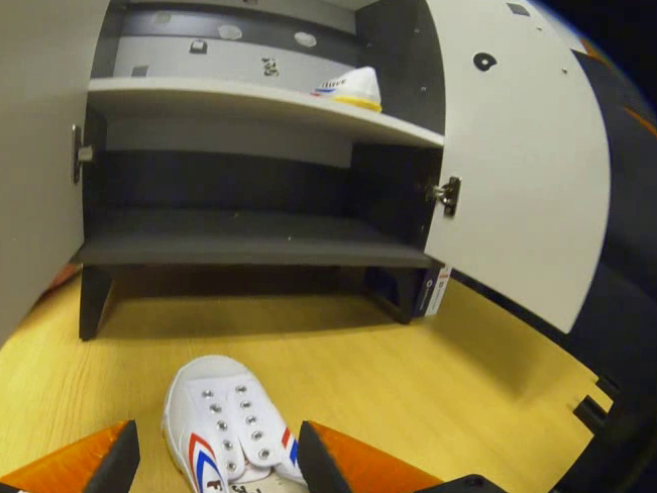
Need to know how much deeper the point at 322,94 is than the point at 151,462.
Approximately 25 centimetres
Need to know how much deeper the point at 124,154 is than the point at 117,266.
Approximately 15 centimetres
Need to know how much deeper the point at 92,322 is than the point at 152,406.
Approximately 6 centimetres
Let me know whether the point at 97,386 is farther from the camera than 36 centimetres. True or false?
False
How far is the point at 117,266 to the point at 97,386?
Approximately 15 centimetres
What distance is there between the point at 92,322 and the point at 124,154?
Approximately 34 centimetres
